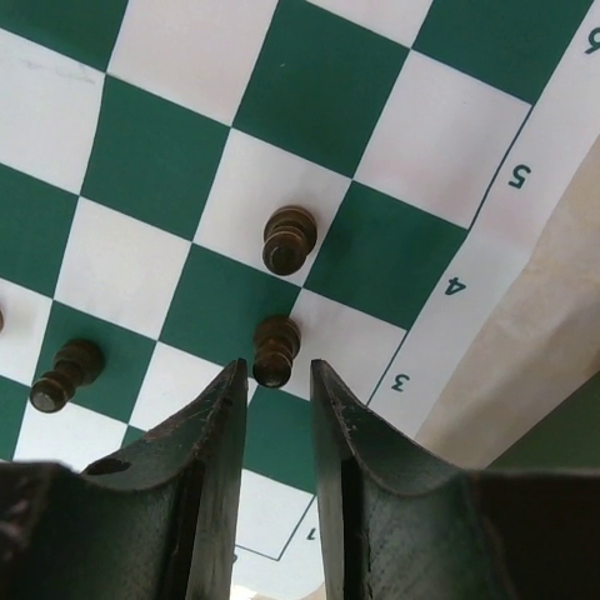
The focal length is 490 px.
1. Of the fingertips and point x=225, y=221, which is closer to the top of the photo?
point x=225, y=221
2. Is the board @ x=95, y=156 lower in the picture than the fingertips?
no
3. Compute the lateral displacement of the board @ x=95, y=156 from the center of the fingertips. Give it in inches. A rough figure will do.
2in to the left
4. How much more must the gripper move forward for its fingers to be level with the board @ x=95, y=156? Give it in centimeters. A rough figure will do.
around 5cm
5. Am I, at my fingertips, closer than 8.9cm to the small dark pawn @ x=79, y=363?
yes
